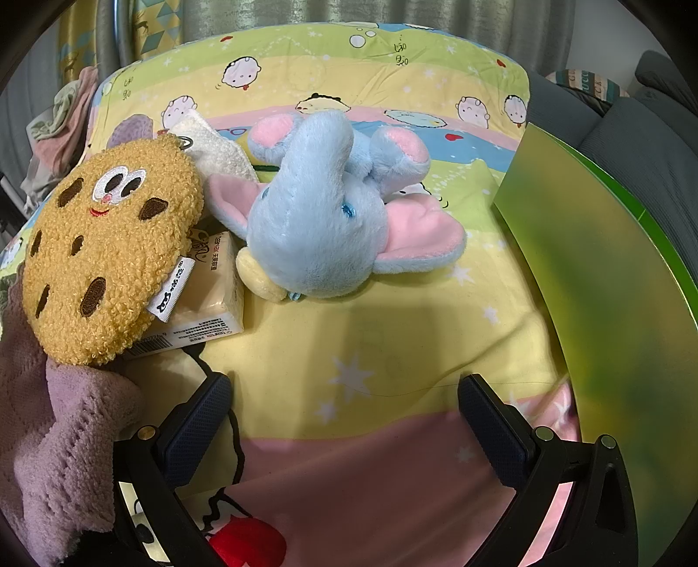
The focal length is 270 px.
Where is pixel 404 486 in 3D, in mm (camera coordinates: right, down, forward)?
(22, 70, 82)

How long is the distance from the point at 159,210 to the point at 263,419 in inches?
3.70

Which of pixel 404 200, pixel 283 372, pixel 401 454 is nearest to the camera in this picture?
pixel 401 454

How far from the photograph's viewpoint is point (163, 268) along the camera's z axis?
3.02 inches

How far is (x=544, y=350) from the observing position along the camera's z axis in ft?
0.376

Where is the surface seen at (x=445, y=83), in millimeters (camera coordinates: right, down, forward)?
(188, -413, 368)

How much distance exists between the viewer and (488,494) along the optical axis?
0.075 meters

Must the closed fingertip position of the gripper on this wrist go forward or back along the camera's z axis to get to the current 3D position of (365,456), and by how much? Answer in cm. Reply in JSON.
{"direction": "back", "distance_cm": 4.1}

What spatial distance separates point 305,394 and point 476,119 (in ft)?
1.866

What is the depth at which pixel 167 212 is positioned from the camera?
3.28 inches

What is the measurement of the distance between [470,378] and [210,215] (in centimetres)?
14.7

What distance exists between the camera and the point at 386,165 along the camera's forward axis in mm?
118

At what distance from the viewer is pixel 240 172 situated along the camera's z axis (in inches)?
5.79

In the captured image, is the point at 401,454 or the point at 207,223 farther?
the point at 207,223

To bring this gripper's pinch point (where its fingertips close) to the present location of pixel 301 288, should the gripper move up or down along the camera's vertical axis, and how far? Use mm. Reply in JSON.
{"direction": "up", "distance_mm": 41}

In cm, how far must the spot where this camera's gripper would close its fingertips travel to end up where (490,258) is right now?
11.5

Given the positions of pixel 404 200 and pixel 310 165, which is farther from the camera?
pixel 404 200

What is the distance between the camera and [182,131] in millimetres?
150

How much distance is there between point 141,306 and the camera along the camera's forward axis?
0.235 ft

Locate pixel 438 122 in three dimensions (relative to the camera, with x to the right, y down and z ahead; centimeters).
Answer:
(14.2, -27.5, 33.8)

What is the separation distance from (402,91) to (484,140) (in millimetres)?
185

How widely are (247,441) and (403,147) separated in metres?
0.144

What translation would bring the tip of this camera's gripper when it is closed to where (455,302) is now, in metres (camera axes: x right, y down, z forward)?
(0.056, -0.034, 0.005)

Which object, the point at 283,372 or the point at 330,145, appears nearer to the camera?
the point at 330,145

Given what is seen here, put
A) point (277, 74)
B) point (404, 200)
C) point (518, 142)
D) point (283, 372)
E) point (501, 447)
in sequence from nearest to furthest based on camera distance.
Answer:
point (501, 447), point (283, 372), point (404, 200), point (277, 74), point (518, 142)

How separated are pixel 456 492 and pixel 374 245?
0.356ft

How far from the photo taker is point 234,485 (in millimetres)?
76
